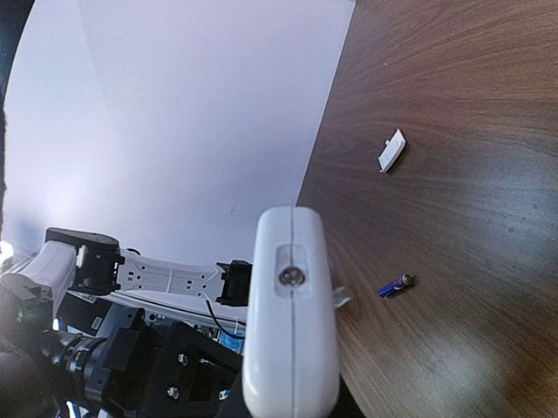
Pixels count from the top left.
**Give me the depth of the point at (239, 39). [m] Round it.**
0.67 meters

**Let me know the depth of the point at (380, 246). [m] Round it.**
0.32 meters

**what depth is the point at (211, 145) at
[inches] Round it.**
28 inches

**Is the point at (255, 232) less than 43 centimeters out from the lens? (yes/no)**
No

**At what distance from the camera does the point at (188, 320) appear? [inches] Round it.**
32 inches

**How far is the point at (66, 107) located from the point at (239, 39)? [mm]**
508 millimeters

